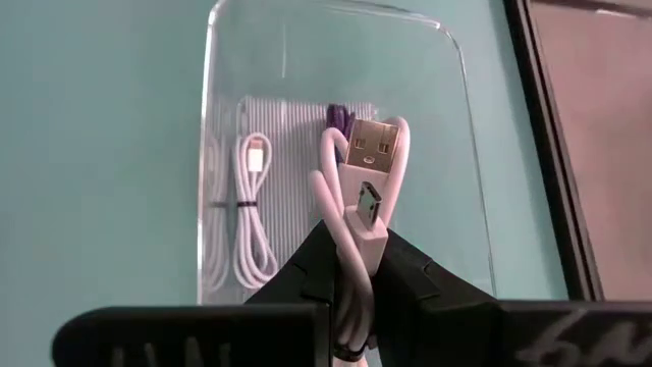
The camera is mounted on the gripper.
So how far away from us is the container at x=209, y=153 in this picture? 0.250 m.
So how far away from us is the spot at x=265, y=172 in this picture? 0.250 m.
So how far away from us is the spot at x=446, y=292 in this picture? 0.062 m.
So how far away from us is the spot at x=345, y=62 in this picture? 0.297 m.
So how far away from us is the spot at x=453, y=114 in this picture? 0.316 m.
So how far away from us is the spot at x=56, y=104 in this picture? 0.231 m.
